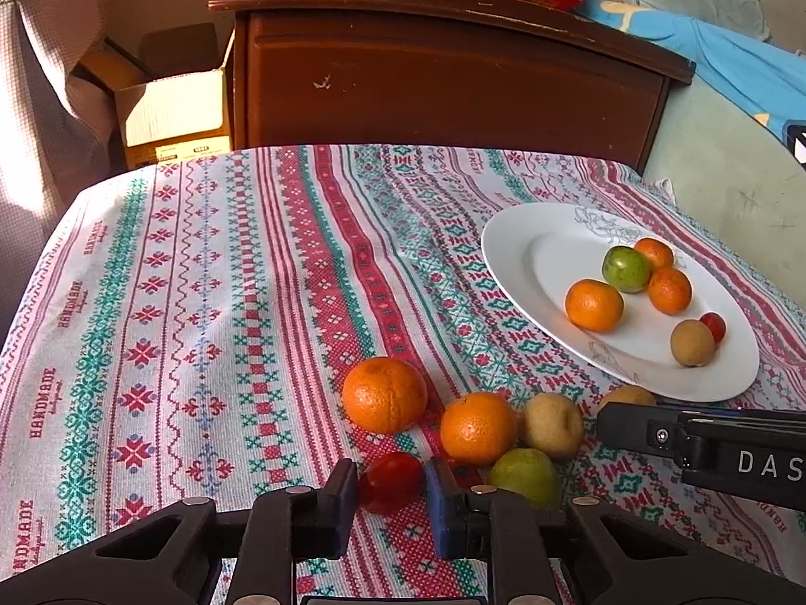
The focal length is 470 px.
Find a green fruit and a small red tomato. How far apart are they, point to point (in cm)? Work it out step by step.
Green fruit: at (522, 476), depth ≈ 15.6 cm
Small red tomato: at (391, 481), depth ≈ 16.1 cm
Offset across the image ≈ 4.6 cm
Depth offset = 16.1 - 15.6 = 0.5 cm
Distance = sqrt(offset across the image^2 + depth offset^2) = sqrt(4.6^2 + 0.5^2) = 4.6 cm
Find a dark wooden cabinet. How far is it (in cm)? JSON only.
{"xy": [445, 79], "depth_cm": 36.7}
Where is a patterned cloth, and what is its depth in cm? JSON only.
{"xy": [193, 313], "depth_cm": 22.7}
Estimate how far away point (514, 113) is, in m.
0.40
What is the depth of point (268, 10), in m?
0.29
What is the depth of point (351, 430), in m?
0.19
